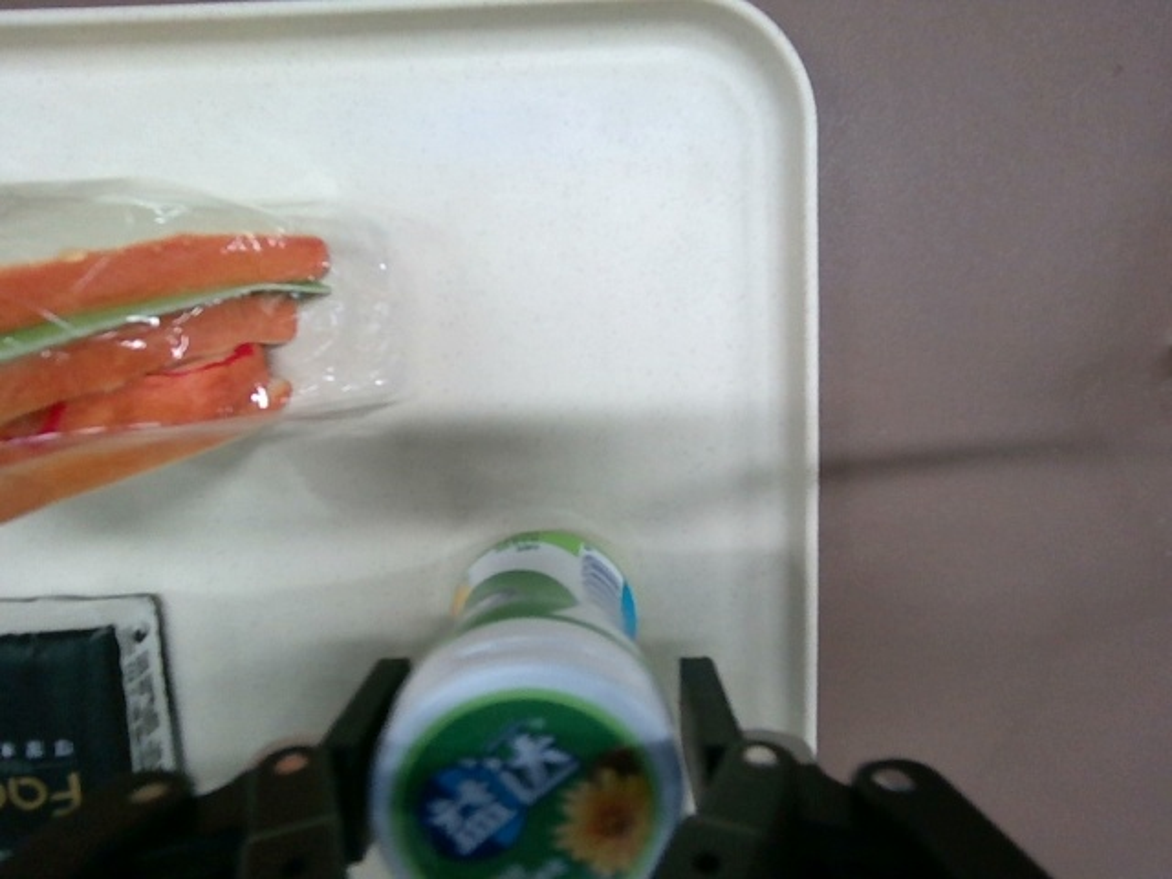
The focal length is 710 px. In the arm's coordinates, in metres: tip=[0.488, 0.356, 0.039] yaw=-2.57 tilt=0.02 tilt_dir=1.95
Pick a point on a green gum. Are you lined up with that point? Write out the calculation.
Green gum: pixel (531, 733)
Spot straight below the gripper: (549, 683)
Error right in the picture ≈ -0.001 m
Error up in the picture ≈ 0.010 m, after correcting for the viewing angle (in raw pixels, the point is below the landing spot)
Picture right, in the arm's axes = (cos(yaw), sin(yaw)) = (cos(-2.57), sin(-2.57)) = (-0.841, -0.541)
Picture up, in the arm's axes = (-sin(yaw), cos(yaw)) = (0.541, -0.841)
Move = error right × picture right + error up × picture up = -0.001 × (-0.841, -0.541) + 0.010 × (0.541, -0.841) = (0.006, -0.008) m
Target = tip + move = (0.488, 0.356) + (0.006, -0.008) = (0.494, 0.348) m
Length of the move = √(0.006² + (-0.008)²) = 0.010 m
Lined up (within 0.02 m)? 0.010 < 0.02, so yes
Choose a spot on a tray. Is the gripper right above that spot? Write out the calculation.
Tray: pixel (605, 238)
Spot straight below the gripper: (549, 683)
Error right in the picture ≈ 0.014 m
Error up in the picture ≈ 0.101 m
Picture right, in the arm's axes = (cos(yaw), sin(yaw)) = (cos(-2.57), sin(-2.57)) = (-0.841, -0.541)
Picture up, in the arm's axes = (-sin(yaw), cos(yaw)) = (0.541, -0.841)
Move = error right × picture right + error up × picture up = 0.014 × (-0.841, -0.541) + 0.101 × (0.541, -0.841) = (0.043, -0.093) m
Target = tip + move = (0.488, 0.356) + (0.043, -0.093) = (0.531, 0.263) m
Length of the move = √(0.043² + (-0.093)²) = 0.102 m
Lined up (within 0.02 m)? 0.102 ≥ 0.02, so no
